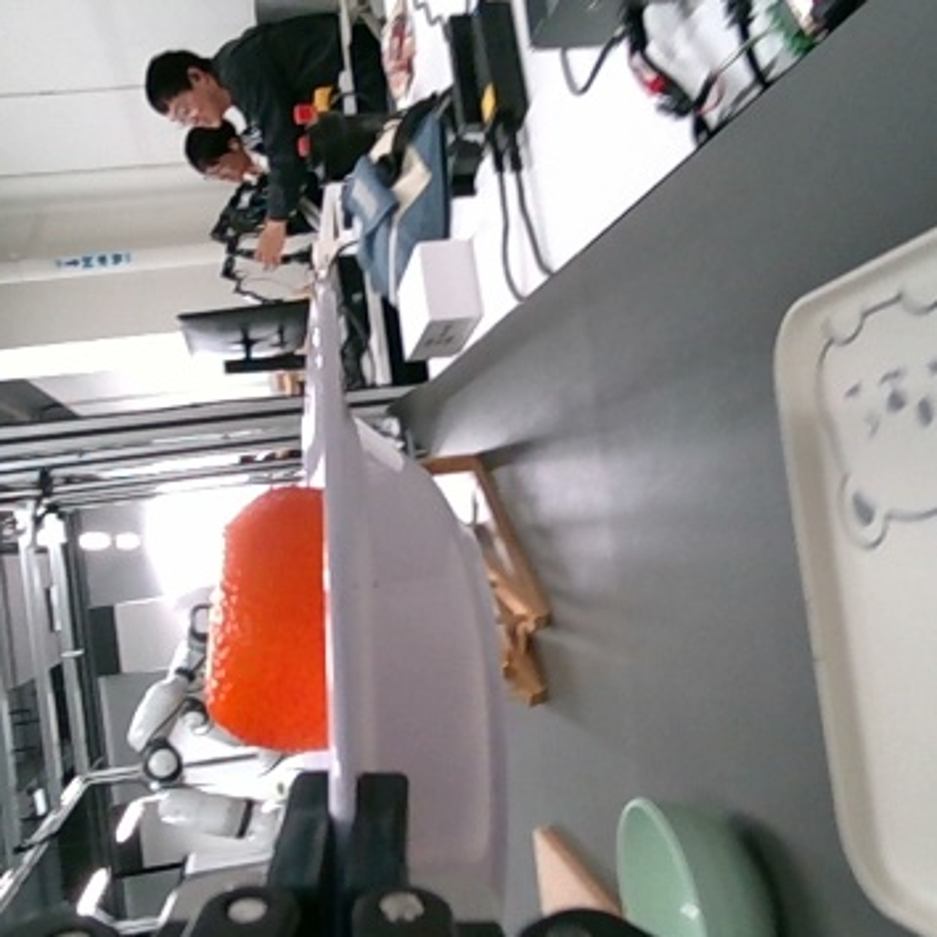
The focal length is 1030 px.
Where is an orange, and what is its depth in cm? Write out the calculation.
Position in the image: (268, 602)
Edge pixels: (262, 494), (268, 748)
Apparent size = √((268 - 262)² + (748 - 494)²) = 254 px
Real size ≈ 5.4 cm
Depth = focal length · real size / apparent size = 1030 · 5.4 / 254 = 21.9 cm
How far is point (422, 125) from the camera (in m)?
1.215
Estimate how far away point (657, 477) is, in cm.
66.6
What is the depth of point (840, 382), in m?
0.443
